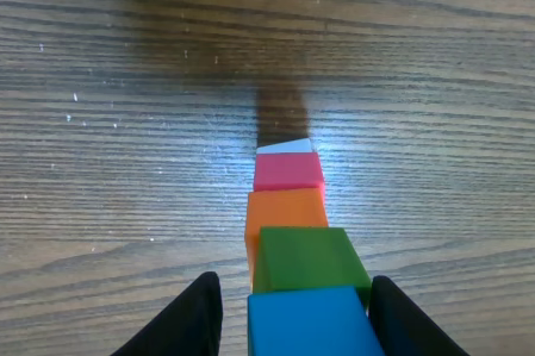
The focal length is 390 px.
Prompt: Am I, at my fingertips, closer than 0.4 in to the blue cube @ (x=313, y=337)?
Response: No

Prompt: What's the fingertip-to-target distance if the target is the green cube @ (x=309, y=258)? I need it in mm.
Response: 9 mm

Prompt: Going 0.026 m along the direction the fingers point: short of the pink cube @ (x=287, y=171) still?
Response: Yes

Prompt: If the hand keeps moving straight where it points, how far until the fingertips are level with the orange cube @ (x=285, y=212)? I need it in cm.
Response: 3.3 cm

